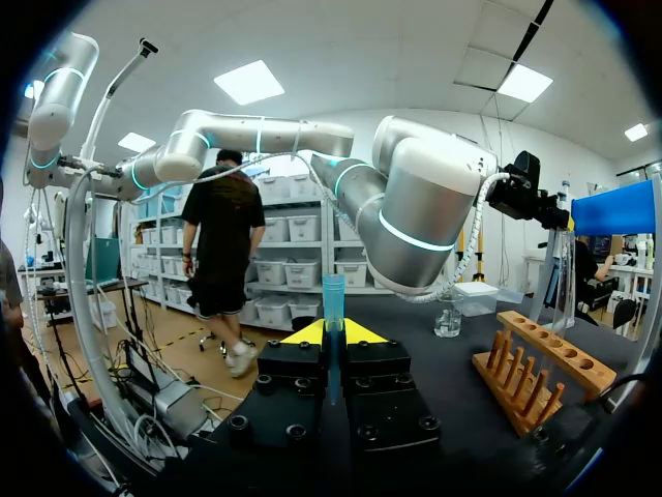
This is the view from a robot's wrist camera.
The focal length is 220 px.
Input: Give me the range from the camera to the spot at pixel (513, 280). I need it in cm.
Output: About 199.4 cm from the camera.
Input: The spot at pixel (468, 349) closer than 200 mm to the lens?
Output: No.
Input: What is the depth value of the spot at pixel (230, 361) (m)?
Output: The depth is 1.232 m.
